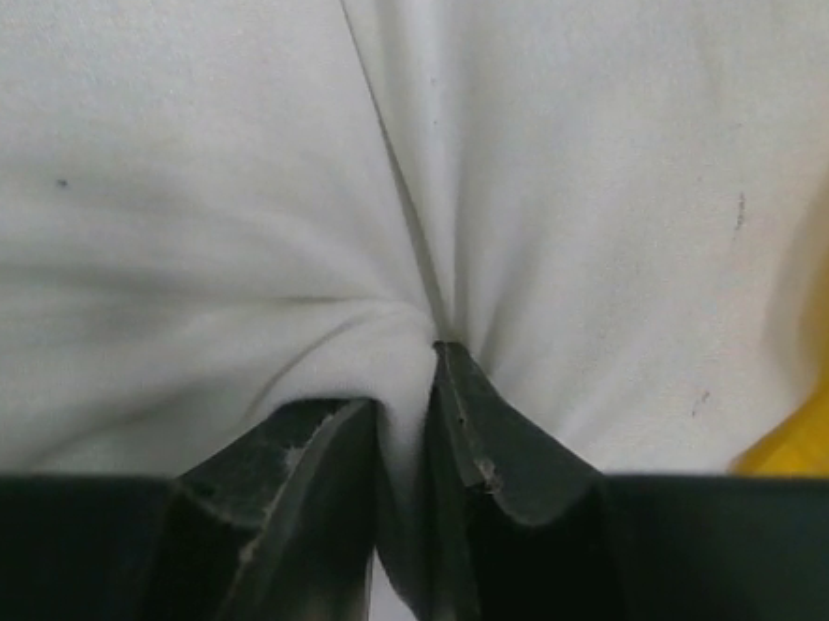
### is the pillow at (193,101) left of the jaws
Answer yes or no.
yes

### Ignoring left-right and up-down, how far ahead of the fingers along the gripper's axis is the pillow at (193,101)? In centimeters, please.
Projected onto the approach axis, the distance from the fingertips to the pillow at (193,101) comes to 1.0 centimeters.

